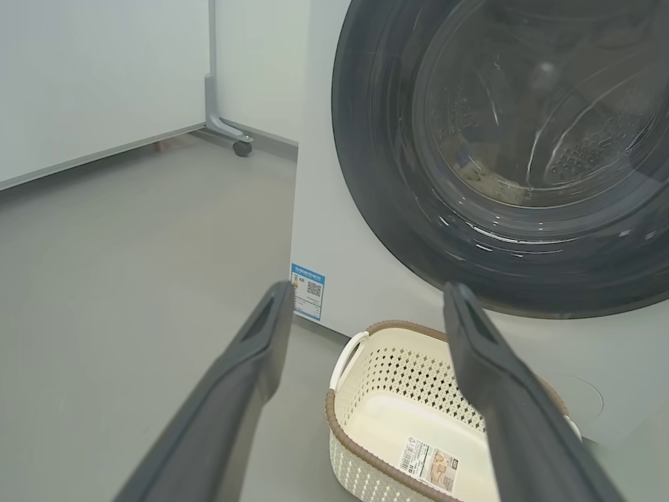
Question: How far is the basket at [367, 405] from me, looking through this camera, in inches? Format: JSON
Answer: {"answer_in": 24.3}

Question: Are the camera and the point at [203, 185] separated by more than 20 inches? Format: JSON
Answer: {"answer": true}

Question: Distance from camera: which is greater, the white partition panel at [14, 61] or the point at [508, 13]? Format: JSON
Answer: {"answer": "white partition panel at [14, 61]"}

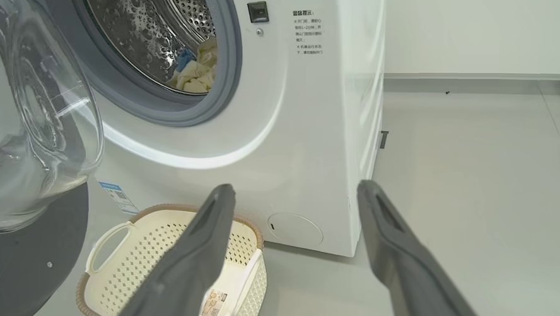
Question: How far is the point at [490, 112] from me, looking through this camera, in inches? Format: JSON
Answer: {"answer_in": 33.8}

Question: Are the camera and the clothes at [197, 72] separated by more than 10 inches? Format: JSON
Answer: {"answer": true}

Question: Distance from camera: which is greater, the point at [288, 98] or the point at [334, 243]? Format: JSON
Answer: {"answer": "point at [334, 243]"}

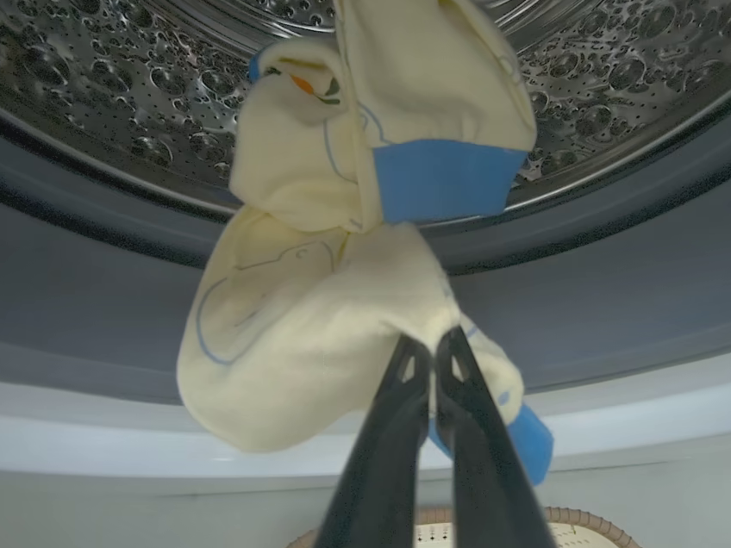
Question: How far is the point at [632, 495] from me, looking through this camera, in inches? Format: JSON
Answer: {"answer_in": 16.0}

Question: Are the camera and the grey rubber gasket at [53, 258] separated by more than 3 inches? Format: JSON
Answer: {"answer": true}

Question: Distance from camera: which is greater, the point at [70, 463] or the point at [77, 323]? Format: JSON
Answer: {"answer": "point at [70, 463]"}

